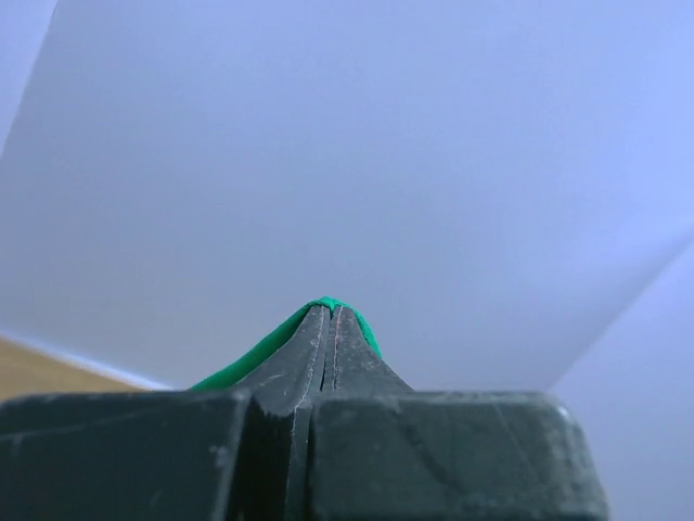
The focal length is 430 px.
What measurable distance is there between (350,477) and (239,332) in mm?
834

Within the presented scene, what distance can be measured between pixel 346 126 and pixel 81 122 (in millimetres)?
397

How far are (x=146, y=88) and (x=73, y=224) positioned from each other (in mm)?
256

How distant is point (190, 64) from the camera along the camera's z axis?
61.1 centimetres

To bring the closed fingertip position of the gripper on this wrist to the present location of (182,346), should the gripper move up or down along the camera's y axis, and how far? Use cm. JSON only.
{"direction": "down", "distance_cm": 13.9}

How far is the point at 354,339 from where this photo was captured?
108 millimetres

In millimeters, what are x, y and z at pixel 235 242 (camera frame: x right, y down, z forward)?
(-201, -42, 747)

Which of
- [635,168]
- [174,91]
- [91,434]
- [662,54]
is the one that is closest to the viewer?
[91,434]

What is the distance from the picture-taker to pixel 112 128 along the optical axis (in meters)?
0.633

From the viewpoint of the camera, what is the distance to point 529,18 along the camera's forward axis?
0.634 m

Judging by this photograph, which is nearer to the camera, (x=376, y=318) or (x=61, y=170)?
(x=61, y=170)

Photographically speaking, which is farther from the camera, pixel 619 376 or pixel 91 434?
pixel 619 376

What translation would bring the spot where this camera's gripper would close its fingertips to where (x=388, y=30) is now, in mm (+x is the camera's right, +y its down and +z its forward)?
(63, -364, 473)

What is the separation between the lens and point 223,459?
3.4 cm

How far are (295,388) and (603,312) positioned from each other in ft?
3.430

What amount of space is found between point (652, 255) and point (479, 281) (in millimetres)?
376

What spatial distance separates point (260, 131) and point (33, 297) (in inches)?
19.38

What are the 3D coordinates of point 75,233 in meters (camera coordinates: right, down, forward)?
(-0.453, -0.054, 0.694)

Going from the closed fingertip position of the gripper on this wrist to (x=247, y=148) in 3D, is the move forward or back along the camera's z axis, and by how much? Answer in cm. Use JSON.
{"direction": "forward", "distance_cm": 52.8}

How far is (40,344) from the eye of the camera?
75.5 centimetres

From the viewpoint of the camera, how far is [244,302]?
2.630 feet

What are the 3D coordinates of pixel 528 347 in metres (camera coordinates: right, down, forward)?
(0.408, 0.186, 0.966)

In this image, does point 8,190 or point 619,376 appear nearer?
point 8,190

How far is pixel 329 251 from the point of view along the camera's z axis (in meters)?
0.780

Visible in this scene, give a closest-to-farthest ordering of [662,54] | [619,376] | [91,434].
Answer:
1. [91,434]
2. [662,54]
3. [619,376]

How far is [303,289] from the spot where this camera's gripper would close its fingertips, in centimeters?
66.5

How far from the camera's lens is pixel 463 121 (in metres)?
0.700
